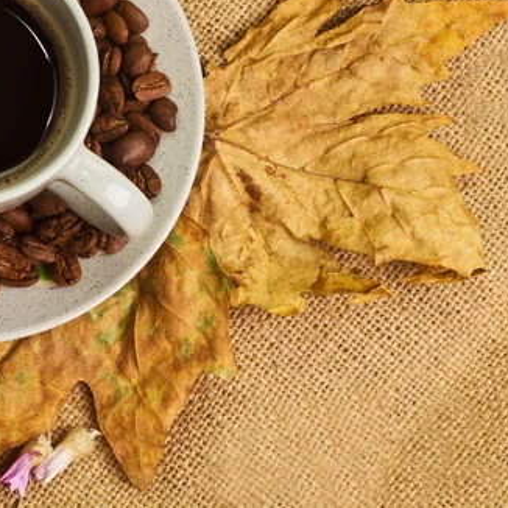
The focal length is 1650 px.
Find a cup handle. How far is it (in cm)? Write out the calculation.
Location: (108, 190)
Edges: (70, 158), (150, 225)
Span in the image = √((150 − 70)² + (225 − 158)²) = 104 px
Actual span ≈ 3.0 cm
Depth = focal length × actual span ÷ span in the image = 1650 × 3.0 ÷ 104 = 47.6 cm
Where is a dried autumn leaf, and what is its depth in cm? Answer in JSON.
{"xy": [335, 148], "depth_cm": 55.1}
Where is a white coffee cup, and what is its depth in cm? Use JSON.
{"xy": [55, 147], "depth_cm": 47.9}
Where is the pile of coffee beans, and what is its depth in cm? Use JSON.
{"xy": [45, 214], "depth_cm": 52.0}
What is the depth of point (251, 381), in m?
0.575
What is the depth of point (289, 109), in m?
0.551
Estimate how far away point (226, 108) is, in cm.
55.3
